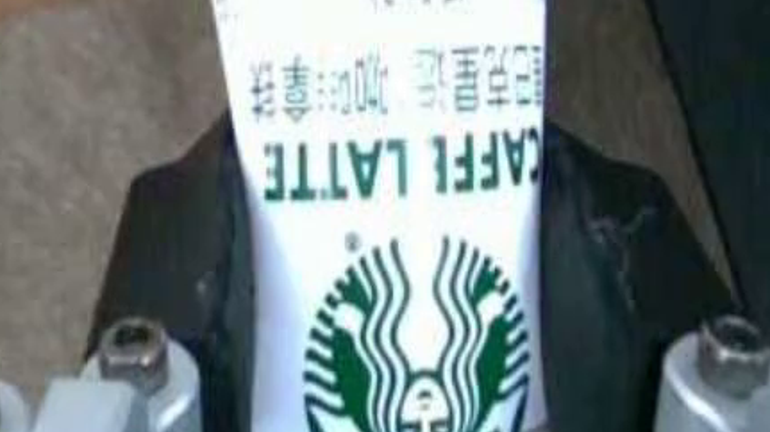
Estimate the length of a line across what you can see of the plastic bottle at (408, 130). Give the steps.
Physical size ≈ 3.9 cm
Endpoints: (236, 132), (539, 130)
Apparent size = √((539 - 236)² + (132 - 130)²) = 303 px
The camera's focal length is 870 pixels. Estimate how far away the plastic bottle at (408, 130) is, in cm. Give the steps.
Depth = focal length × physical size / apparent size = 870 × 3.9 / 303 = 11.2 cm
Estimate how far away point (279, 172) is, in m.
0.108
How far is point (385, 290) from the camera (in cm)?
10.5
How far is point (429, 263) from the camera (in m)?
0.105
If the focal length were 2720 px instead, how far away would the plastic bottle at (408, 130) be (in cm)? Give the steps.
Depth = focal length × physical size / apparent size = 2720 × 3.9 / 303 = 35.0 cm
